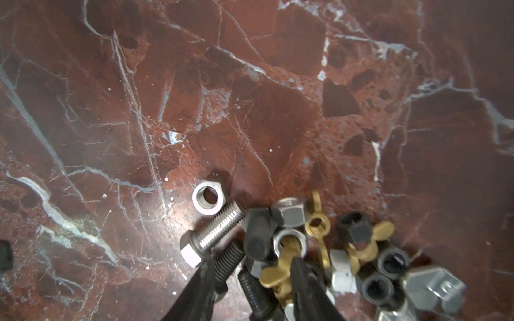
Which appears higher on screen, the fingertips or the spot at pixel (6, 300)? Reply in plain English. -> The fingertips are higher in the picture.
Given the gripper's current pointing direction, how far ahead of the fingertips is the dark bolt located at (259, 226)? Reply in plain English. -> 24 millimeters ahead.
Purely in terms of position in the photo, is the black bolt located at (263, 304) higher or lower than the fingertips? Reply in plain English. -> The black bolt located at (263, 304) is lower in the photo.
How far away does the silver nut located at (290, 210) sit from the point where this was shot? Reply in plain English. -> Looks like 117 millimeters.
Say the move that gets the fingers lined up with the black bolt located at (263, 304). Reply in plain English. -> Roughly 7 millimeters right and 58 millimeters down.
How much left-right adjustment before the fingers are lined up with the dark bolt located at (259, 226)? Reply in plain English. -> From here, 4 millimeters right.
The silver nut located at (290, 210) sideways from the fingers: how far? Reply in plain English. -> Close to 24 millimeters right.
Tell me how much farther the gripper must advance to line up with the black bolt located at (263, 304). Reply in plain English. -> Close to 11 millimeters.
